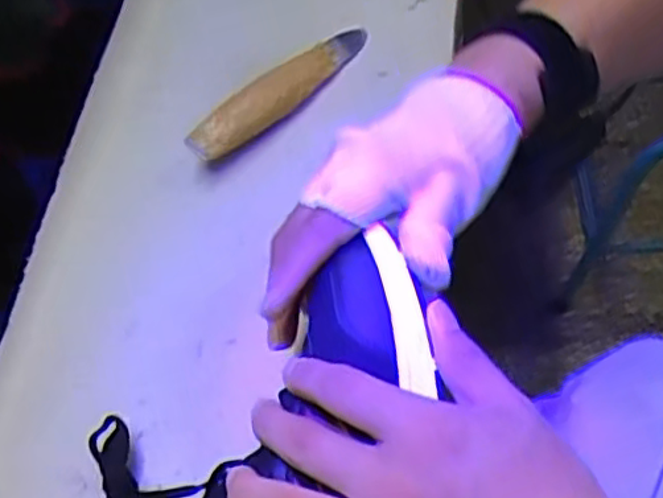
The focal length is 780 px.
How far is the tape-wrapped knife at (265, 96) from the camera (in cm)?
54.4
